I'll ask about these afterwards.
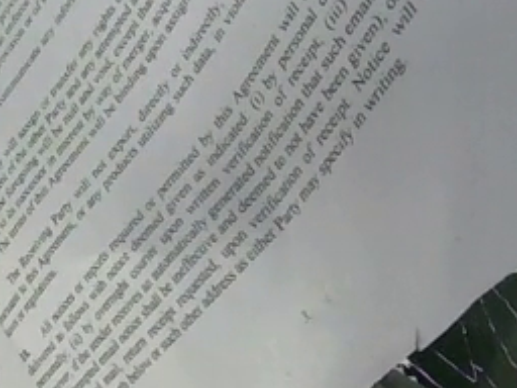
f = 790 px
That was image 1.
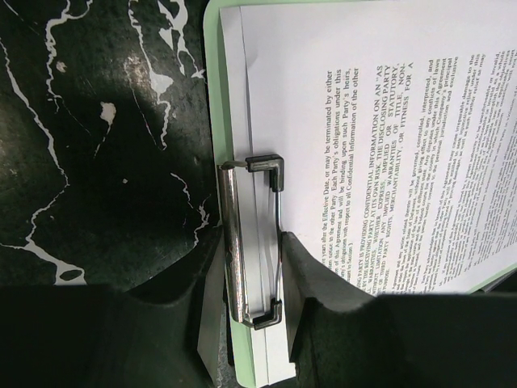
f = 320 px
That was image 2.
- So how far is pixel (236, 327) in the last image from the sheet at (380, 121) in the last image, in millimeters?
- 133mm.
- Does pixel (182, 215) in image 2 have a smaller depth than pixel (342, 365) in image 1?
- Yes.
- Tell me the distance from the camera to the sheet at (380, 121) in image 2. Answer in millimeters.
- 155mm.
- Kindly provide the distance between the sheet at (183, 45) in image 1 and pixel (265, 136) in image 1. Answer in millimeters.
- 29mm.
